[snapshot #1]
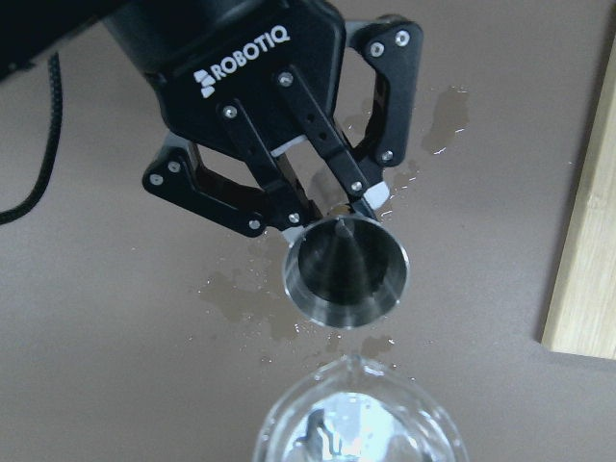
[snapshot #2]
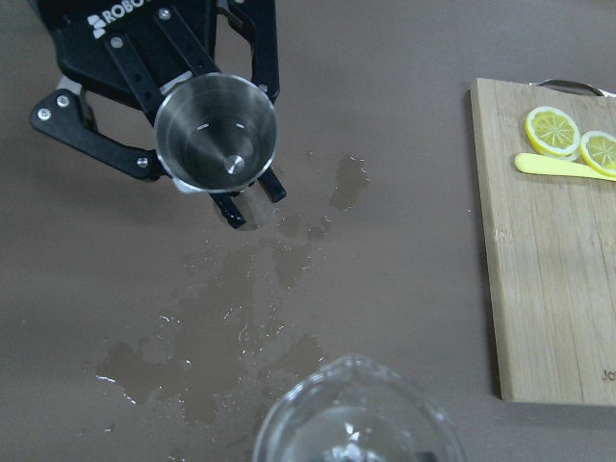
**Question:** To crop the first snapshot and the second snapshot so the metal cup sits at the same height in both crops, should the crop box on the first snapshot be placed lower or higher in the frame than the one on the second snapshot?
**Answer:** lower

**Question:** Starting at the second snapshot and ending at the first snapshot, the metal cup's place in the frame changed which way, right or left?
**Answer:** right

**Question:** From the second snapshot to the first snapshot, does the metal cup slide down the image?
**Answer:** yes

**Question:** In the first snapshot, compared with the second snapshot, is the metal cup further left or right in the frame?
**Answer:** right

